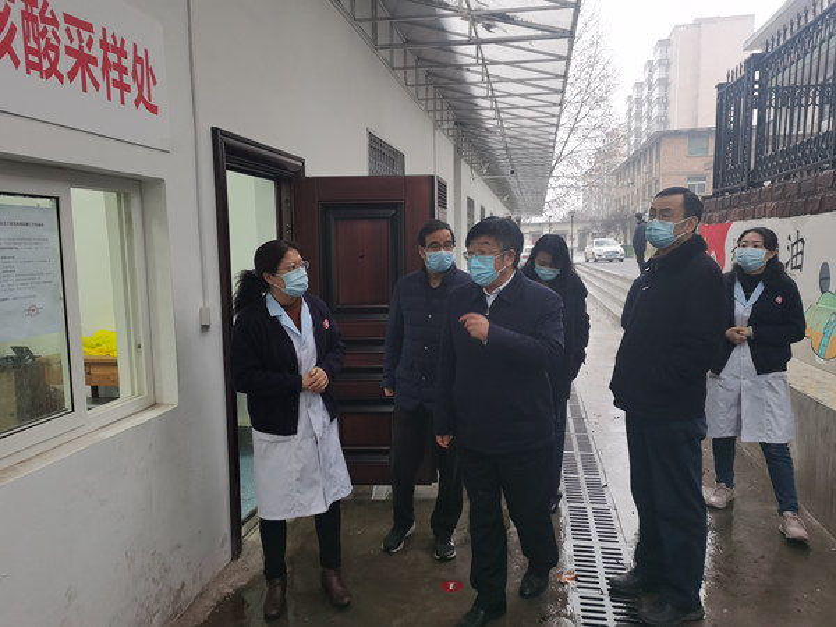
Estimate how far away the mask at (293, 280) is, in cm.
268.4
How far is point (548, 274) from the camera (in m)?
3.663
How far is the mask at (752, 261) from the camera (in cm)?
348.3
